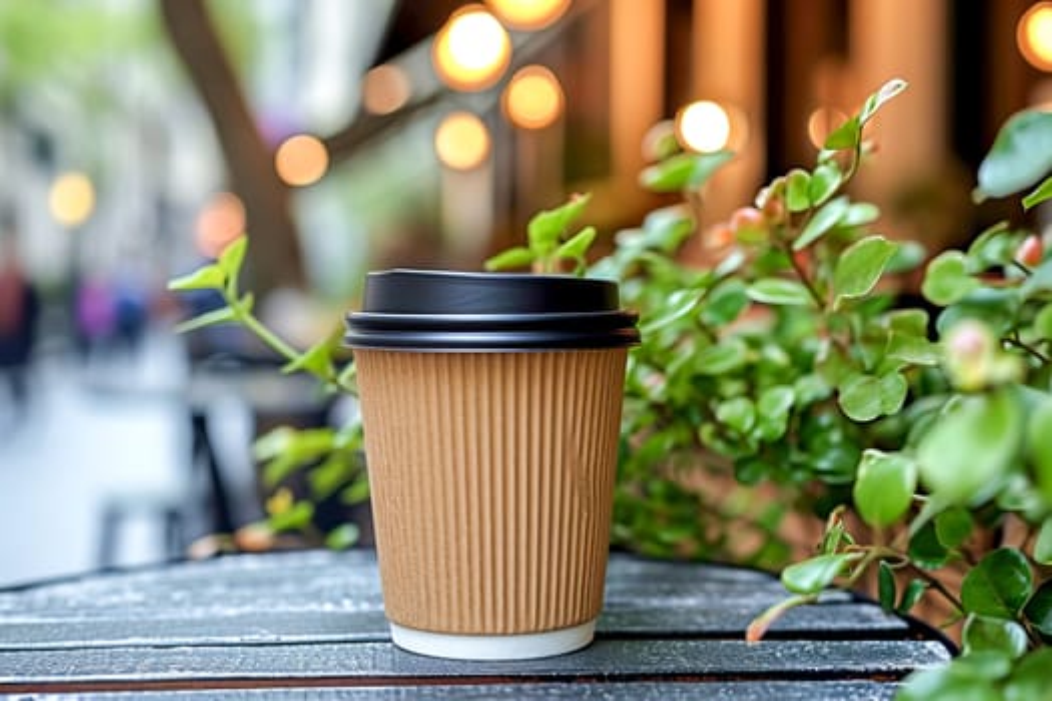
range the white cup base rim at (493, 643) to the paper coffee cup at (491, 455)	6.1 centimetres.
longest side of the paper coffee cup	11.8 centimetres.
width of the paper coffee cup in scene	7.7 centimetres.
